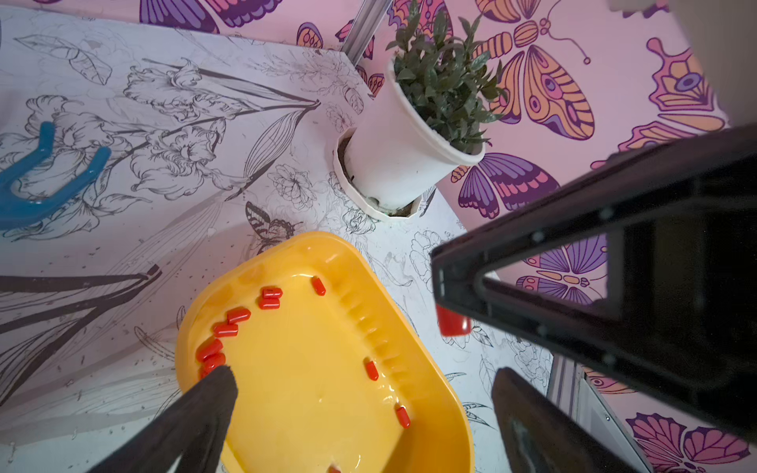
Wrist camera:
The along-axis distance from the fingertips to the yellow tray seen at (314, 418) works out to 3.1 inches.
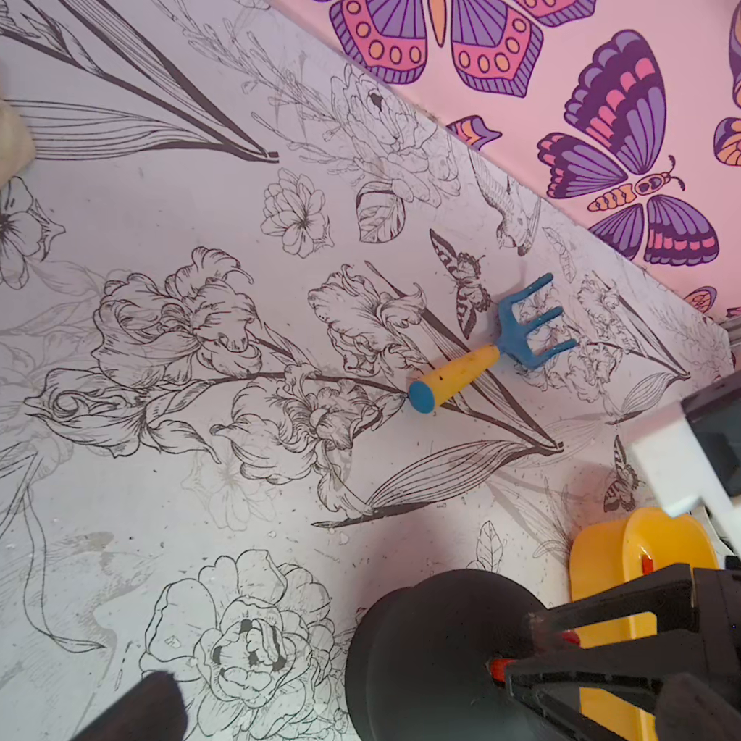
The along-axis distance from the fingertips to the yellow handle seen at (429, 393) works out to 10.7 inches.
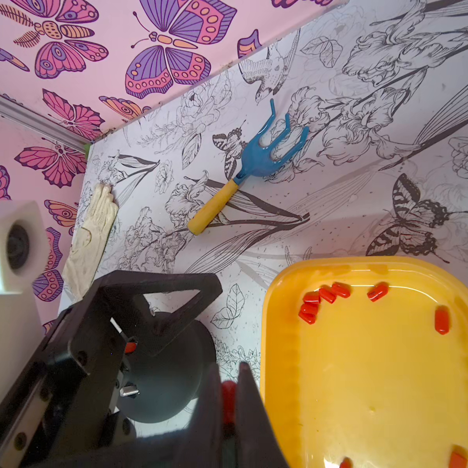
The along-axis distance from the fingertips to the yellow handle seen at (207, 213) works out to 12.1 inches.
